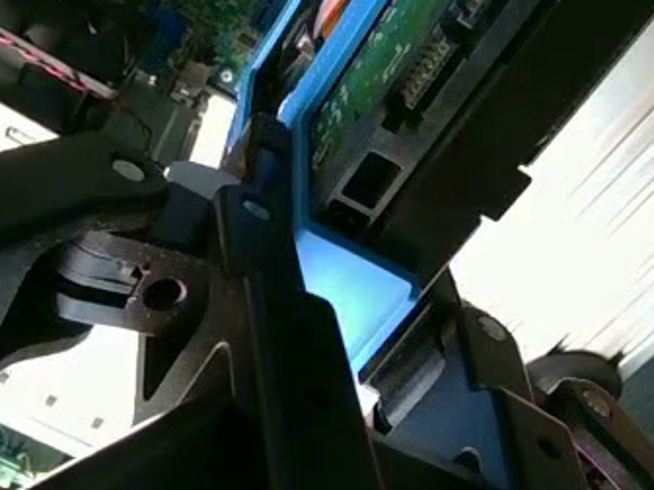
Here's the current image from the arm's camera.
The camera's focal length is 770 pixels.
(1) Find the distance between point (61,327) and the camera. Measure in centimetres. Round it.
Solution: about 10 cm
(2) Find the distance between point (563,0) and the camera. Measure in centimetres. Round it.
Solution: about 11 cm
(3) Find the distance between point (466,389) and the camera. Measure in centimetres. Round it.
Solution: about 11 cm
(4) Find the distance between point (168,374) and the camera. Measure in centimetres. Round it.
Solution: about 11 cm
(5) Find the distance between point (487,61) and the camera. Measure in centimetres. Round it.
Solution: about 11 cm
(6) Find the distance between point (246,148) and the camera. Measure in centimetres. Round it.
Solution: about 14 cm
(7) How far away does point (43,222) sit from the point where this was shot, in centimetres? Round it.
Solution: about 9 cm
(8) Estimate the true distance between point (168,374) and point (466,389). Measure in centimetres. Round it.
Solution: about 4 cm
